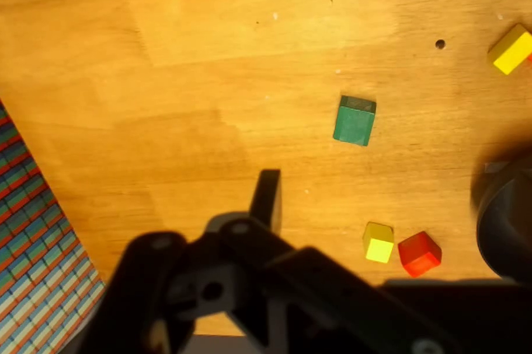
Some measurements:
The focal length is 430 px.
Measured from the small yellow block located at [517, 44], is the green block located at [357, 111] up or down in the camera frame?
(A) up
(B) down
B
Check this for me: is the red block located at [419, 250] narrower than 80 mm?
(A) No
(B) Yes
B
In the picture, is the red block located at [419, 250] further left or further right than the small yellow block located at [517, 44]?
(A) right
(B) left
B
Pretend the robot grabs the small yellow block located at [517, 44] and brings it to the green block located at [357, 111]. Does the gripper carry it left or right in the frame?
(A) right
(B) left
B
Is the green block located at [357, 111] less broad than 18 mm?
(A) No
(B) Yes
A
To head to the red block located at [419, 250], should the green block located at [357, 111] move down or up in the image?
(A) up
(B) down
B
